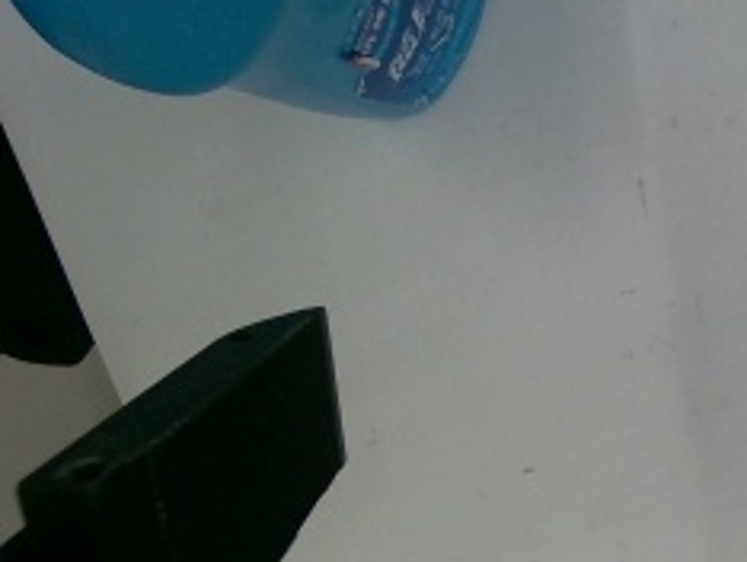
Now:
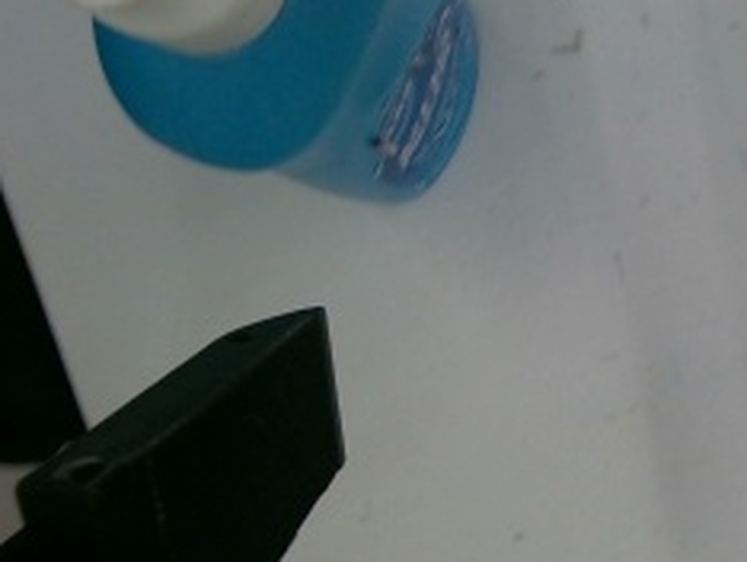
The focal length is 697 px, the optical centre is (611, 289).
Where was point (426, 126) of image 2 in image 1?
[420, 33]
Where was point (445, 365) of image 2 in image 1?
[453, 294]
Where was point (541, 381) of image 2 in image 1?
[554, 315]
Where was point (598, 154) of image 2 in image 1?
[624, 68]
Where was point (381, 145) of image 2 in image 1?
[359, 58]
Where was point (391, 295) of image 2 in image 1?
[396, 217]
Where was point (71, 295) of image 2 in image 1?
[66, 206]
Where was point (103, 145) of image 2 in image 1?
hidden
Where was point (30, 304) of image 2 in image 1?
[30, 213]
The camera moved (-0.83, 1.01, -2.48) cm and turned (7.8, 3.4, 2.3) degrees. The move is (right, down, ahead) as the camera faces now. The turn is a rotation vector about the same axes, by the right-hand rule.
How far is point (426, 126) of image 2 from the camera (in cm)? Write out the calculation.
In image 1: (420, 33)
Lens distortion: small
Corrected for the turn = (420, 33) rotated by (-7.8, -3.4, -2.3) degrees = (375, 141)
Parallax in x = 375 - 426 = -51 px
Pixels from centre = 375 - 611 = -236 px
Depth = (focal length * move right - pixels from centre * move ahead) / parallax = (697 * (-0.83) - (-236) * (-2.48)) / (-51) = (-578.51 - 585.28) / (-51) = -1163.79 / (-51) = 22.8 cm
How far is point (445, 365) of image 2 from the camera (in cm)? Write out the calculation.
In image 1: (453, 294)
Lens distortion: small
Corrected for the turn = (453, 294) rotated by (-7.8, -3.4, -2.3) degrees = (409, 398)
Parallax in x = 409 - 445 = -36 px
Pixels from centre = 409 - 611 = -202 px
Depth = (focal length * move right - pixels from centre * move ahead) / parallax = (697 * (-0.83) - (-202) * (-2.48)) / (-36) = (-578.51 - 500.96) / (-36) = -1079.47 / (-36) = 30.0 cm
